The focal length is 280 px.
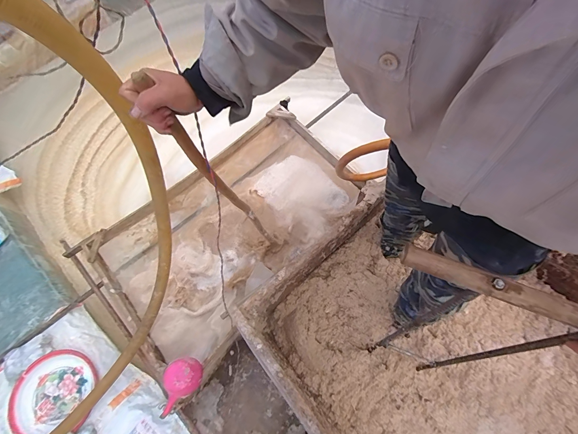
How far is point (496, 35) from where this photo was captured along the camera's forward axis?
0.168m

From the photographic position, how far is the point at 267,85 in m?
0.466

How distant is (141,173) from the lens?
6.914 ft

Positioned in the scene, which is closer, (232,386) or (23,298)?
(232,386)

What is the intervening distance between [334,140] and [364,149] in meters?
0.800

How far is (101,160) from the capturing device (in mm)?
2151

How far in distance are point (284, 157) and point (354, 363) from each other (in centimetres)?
129.6

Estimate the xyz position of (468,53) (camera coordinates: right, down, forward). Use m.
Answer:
(0.120, -0.110, 0.190)

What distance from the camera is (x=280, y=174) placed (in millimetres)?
1851

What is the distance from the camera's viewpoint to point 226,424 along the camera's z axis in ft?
4.113

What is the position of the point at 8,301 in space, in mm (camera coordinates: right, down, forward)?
(-1479, 444, 1502)

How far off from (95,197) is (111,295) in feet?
2.958

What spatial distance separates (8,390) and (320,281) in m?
1.609

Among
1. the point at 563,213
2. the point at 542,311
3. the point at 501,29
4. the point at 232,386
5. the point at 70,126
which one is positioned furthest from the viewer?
the point at 70,126

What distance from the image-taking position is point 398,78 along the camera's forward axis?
23.9 cm

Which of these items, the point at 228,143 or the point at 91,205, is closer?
the point at 228,143

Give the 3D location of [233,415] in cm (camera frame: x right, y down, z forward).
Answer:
(-23.8, 86.0, 123.3)

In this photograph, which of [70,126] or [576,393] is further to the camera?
[70,126]

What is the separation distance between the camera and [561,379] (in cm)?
95.6

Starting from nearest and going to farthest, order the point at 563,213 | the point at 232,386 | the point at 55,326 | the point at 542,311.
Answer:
1. the point at 563,213
2. the point at 542,311
3. the point at 232,386
4. the point at 55,326

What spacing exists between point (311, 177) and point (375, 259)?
32.37 inches

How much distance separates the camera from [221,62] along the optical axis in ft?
1.394

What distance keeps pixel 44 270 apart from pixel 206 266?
0.946 metres
